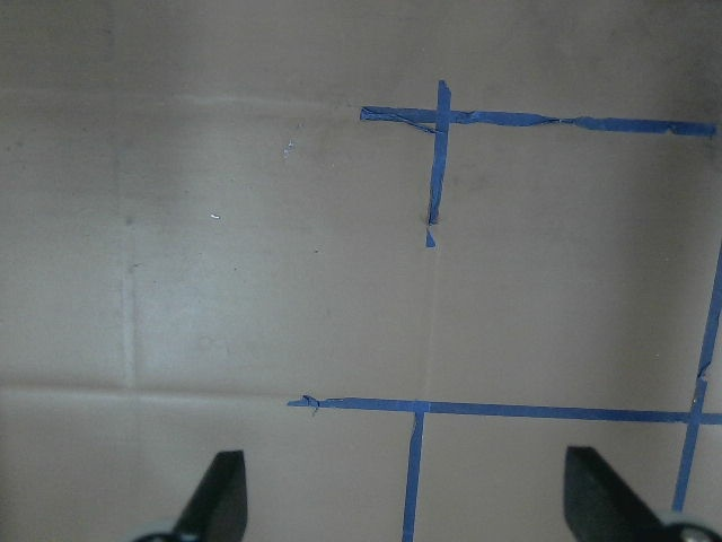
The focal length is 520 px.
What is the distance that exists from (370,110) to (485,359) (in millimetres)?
226

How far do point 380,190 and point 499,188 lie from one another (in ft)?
0.31

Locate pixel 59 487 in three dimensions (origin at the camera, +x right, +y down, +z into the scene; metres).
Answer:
(-0.273, 0.194, 0.468)

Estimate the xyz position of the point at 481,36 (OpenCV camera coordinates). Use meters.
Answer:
(0.089, -0.176, 0.394)

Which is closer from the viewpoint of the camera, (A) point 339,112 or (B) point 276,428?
(A) point 339,112

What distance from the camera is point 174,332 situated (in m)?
0.44

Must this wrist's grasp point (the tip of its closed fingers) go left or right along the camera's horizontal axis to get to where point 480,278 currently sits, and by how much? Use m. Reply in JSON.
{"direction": "right", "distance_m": 0.084}

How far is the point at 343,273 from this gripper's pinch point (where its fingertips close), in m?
0.28

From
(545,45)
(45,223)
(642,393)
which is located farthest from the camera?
(642,393)

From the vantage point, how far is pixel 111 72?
1.308 ft

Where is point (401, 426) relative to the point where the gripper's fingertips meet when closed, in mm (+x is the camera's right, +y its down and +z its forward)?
(21, 77, 297)

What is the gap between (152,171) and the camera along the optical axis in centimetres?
41.3

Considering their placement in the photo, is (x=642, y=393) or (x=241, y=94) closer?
(x=241, y=94)

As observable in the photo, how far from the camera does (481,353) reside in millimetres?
444

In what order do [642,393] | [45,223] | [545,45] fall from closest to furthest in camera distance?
[545,45], [45,223], [642,393]

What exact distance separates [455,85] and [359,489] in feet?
1.15

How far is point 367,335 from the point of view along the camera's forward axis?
1.446 ft

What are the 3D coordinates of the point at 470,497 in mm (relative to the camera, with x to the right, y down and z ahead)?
(96, 203, 470)

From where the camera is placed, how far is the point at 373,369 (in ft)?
1.47

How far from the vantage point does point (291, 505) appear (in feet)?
1.55

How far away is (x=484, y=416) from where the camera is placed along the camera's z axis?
0.46 meters

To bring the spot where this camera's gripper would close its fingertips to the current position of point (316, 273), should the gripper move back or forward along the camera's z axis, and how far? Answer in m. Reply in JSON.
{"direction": "forward", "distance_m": 0.270}

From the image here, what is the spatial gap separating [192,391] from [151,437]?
0.06 m

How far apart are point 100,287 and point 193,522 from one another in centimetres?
37.1

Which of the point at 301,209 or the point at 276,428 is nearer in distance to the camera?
the point at 301,209

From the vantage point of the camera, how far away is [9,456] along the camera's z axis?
462 mm

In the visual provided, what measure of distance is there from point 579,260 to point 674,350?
117 millimetres
